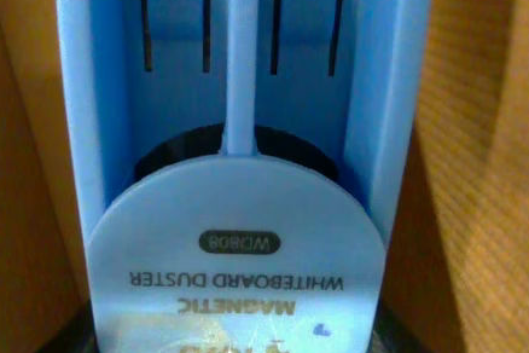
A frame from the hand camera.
How far would the fingers have to move in a straight line to touch the duster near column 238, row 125?
52mm
